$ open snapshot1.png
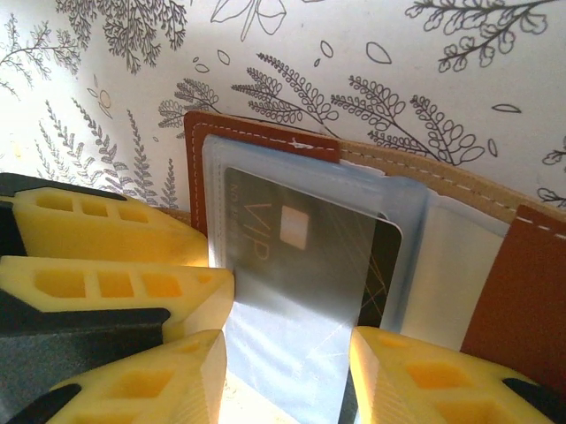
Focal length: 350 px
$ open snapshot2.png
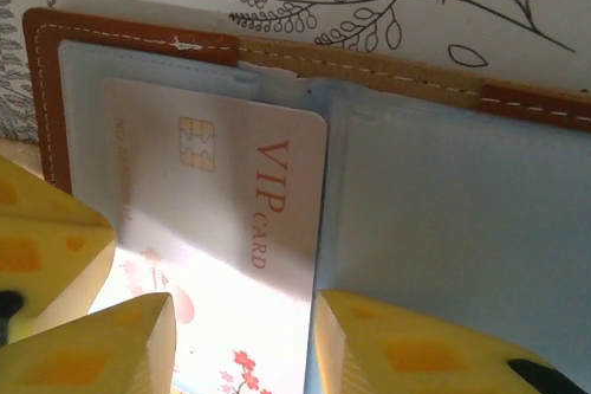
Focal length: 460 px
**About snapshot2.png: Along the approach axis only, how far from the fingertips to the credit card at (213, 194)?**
1.7 cm

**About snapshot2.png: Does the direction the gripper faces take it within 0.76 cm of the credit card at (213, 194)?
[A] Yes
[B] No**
[B]

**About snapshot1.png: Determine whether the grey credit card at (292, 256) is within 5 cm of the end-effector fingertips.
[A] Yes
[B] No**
[A]

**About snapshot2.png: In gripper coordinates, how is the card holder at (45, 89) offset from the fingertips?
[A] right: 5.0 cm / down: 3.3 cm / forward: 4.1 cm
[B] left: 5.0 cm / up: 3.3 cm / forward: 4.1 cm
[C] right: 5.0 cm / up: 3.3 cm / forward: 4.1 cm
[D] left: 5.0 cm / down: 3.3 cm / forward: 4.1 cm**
[B]

